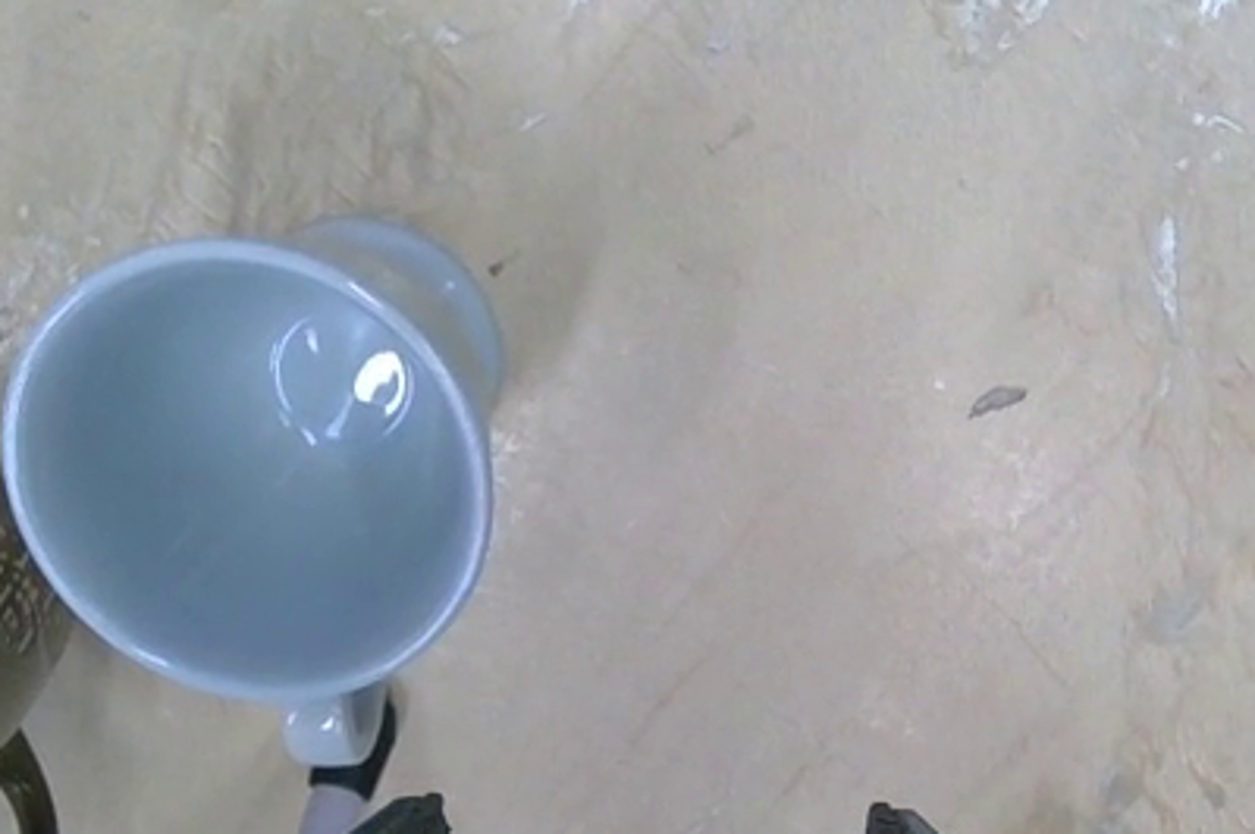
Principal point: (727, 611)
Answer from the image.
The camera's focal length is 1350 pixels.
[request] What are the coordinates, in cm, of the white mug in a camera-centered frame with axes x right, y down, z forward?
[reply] (-10.5, -5.2, 30.2)
